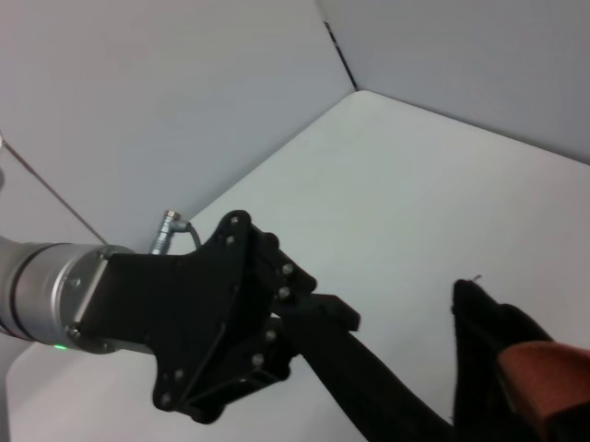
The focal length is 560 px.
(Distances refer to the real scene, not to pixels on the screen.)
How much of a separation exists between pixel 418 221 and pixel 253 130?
0.301m

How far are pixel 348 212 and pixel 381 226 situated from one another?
0.051 m

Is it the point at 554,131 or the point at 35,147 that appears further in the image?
the point at 35,147

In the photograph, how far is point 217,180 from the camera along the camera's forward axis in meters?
0.754

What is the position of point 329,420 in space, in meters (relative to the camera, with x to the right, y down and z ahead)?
(0.022, 0.153, 0.434)

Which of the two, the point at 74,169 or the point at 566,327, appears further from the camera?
the point at 74,169

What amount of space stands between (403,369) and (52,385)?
1.330 feet

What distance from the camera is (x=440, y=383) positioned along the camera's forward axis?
40.9 centimetres

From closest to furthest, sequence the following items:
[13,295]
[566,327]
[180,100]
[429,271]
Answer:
[13,295]
[566,327]
[429,271]
[180,100]

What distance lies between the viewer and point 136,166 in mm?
696

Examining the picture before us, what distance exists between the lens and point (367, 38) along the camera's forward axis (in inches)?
26.35

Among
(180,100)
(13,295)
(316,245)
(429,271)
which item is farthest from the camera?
(180,100)

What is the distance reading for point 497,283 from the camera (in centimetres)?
44.8

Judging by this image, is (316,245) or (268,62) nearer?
(316,245)

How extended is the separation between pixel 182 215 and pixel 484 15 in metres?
0.450

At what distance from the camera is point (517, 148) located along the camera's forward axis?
1.796 ft

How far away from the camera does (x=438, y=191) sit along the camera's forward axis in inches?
21.85

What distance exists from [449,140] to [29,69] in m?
0.456

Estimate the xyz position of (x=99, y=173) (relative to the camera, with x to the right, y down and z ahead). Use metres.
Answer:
(-0.245, -0.059, 0.679)

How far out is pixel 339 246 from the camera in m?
0.563

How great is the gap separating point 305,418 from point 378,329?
0.306ft

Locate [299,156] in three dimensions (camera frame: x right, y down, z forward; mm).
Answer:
(-3, -86, 723)

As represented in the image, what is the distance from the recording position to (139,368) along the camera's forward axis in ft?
1.884
